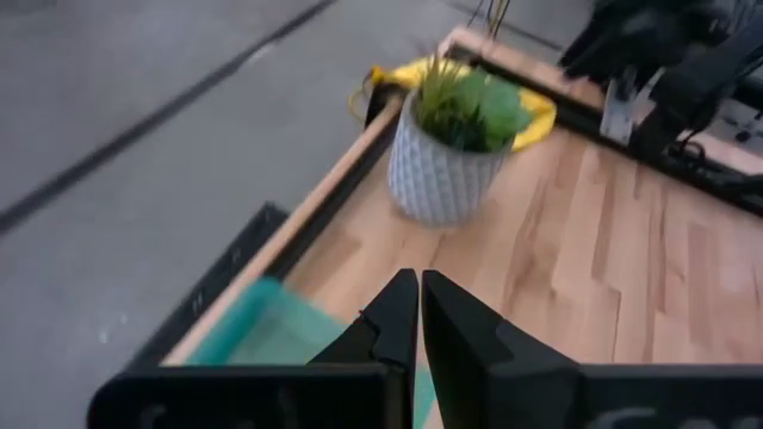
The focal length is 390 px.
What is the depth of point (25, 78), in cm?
164.7
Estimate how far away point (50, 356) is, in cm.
106.4
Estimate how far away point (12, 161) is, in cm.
139.7
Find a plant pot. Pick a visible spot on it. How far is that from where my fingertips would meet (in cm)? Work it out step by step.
Where the fingertips would meet: at (420, 285), depth ≈ 11.0 cm
Plant pot: at (441, 178), depth ≈ 42.1 cm
Forward = object depth - fingertip depth = 42.1 - 11.0 = 31.1 cm
Right of the fingertips ≈ 5.2 cm
Down from the fingertips ≈ -6.3 cm
Total distance = √(forward² + right² + down²) = √(31.1² + 5.2² + (-6.3)²) = 32.2 cm
